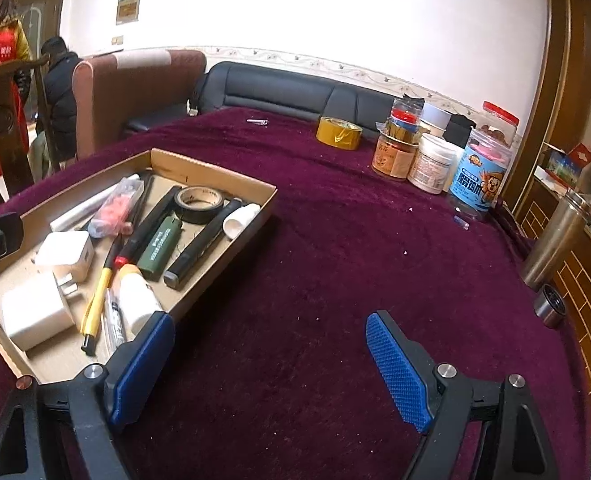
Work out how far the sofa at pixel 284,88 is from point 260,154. 1170 mm
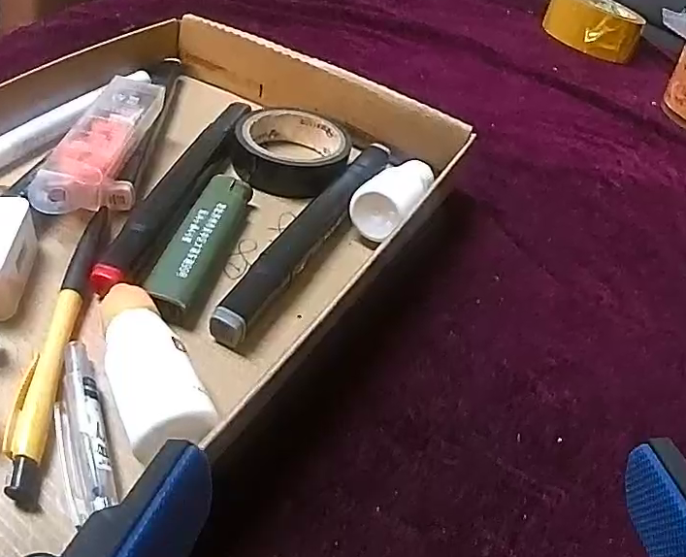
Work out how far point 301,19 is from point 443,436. 367 mm
